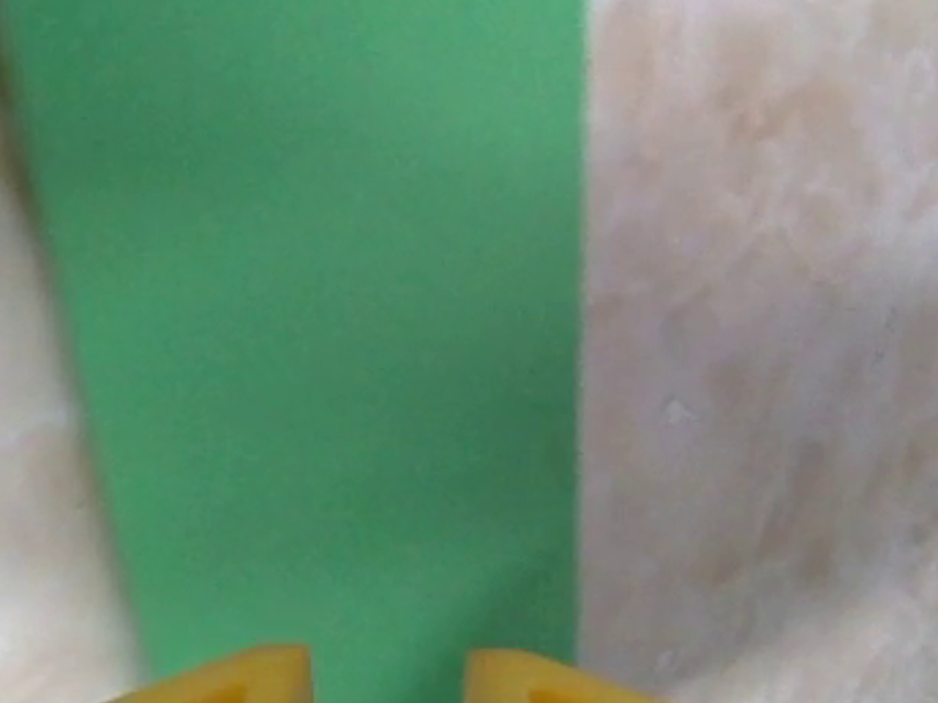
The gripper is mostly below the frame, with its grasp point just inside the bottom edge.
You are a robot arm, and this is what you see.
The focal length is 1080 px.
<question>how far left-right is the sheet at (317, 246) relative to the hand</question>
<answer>Left by 0.010 m.</answer>
